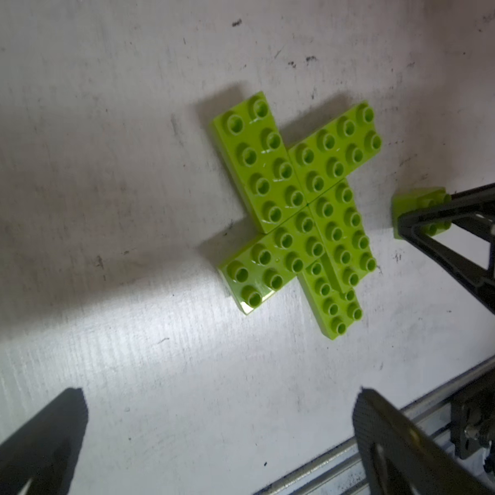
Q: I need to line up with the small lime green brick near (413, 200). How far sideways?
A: Right 140 mm.
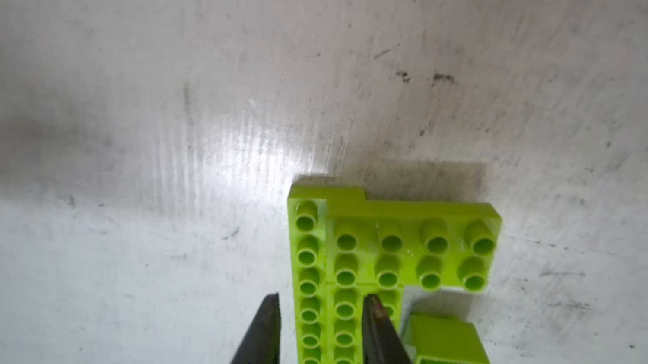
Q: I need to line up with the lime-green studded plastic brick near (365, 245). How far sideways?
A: Right 15 mm.
